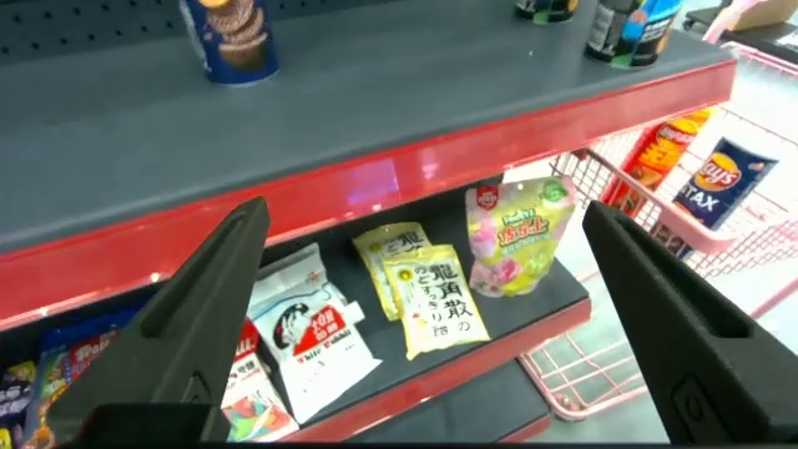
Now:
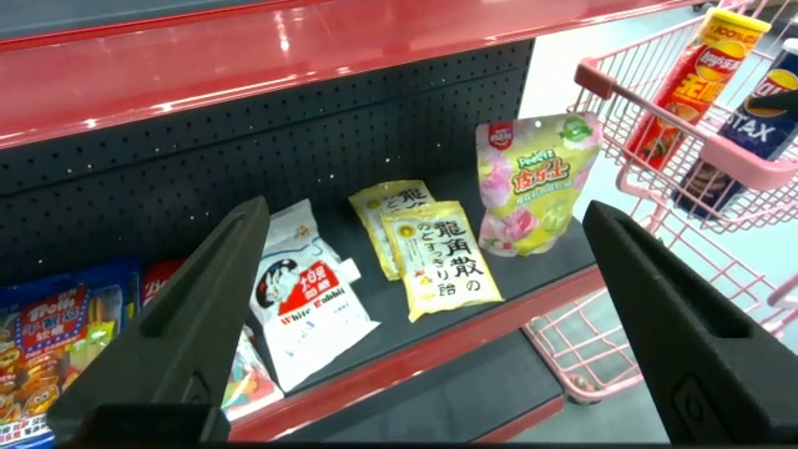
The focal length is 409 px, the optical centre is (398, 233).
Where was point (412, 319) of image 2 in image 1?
[409, 358]
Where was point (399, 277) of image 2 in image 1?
[398, 317]
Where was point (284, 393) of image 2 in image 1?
[299, 425]
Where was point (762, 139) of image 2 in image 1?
[708, 208]
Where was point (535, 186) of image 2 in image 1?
[518, 239]
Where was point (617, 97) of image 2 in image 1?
[591, 160]
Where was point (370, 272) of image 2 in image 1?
[373, 312]
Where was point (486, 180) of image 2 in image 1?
[475, 235]
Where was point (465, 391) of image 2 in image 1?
[459, 410]
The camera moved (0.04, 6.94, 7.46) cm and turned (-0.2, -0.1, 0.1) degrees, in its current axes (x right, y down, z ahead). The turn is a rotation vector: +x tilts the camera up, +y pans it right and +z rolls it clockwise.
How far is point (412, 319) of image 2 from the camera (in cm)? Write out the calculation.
In image 1: (409, 358)
Lens distortion: small
With the camera's turn undone = (409, 358) rotated by (0.2, 0.1, -0.1) degrees = (410, 356)
Parallax in y = 356 - 319 = 37 px
Pixels from centre = 356 - 233 = 123 px
Depth = (focal length * move down - pixels from centre * move ahead) / parallax = (409 * 6.94 - 123 * 7.46) / 37 = (2838.46 - 917.58) / 37 = 1920.88 / 37 = 51.9 cm
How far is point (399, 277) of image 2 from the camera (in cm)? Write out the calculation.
In image 1: (398, 317)
Lens distortion: small
With the camera's turn undone = (398, 317) rotated by (0.2, 0.1, -0.1) degrees = (399, 316)
Parallax in y = 316 - 277 = 39 px
Pixels from centre = 316 - 233 = 83 px
Depth = (focal length * move down - pixels from centre * move ahead) / parallax = (409 * 6.94 - 83 * 7.46) / 39 = (2838.46 - 619.18) / 39 = 2219.28 / 39 = 56.9 cm
